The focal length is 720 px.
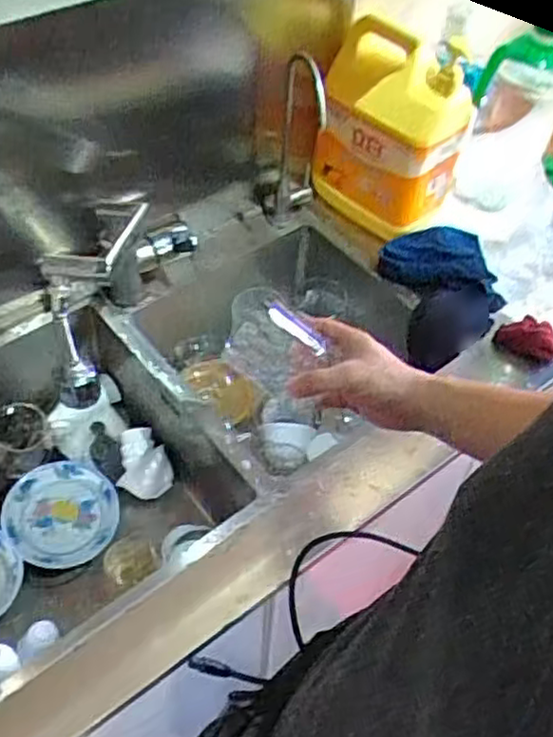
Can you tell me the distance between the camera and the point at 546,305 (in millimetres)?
1020

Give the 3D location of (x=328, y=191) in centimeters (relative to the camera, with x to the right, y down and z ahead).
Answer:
(8.2, -27.9, 113.3)

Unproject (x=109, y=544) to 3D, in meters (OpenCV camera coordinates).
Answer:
(-0.231, 0.245, 1.004)

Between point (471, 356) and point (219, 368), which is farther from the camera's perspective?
point (219, 368)

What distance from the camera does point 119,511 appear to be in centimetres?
102.5

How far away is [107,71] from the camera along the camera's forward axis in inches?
49.47

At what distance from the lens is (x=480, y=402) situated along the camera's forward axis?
2.119ft

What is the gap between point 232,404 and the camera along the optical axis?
3.680 ft

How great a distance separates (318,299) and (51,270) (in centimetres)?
49.1

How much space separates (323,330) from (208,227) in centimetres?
49.9

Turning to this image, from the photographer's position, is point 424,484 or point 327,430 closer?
point 424,484

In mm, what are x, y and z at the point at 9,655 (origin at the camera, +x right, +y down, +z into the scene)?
(-300, 324, 819)

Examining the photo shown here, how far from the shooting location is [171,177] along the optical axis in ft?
3.80

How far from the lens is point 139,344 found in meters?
1.00

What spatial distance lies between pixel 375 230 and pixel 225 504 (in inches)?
18.52

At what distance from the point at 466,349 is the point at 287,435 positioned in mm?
292

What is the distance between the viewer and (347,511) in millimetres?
855

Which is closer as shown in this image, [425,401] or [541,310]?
[425,401]

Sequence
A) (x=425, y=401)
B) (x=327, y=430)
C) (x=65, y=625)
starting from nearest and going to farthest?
(x=425, y=401) → (x=65, y=625) → (x=327, y=430)

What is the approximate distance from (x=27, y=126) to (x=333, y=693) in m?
1.06

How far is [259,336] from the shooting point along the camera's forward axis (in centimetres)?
108.5

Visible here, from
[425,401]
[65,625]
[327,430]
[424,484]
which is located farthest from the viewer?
[327,430]

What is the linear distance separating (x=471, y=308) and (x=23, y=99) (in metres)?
0.75
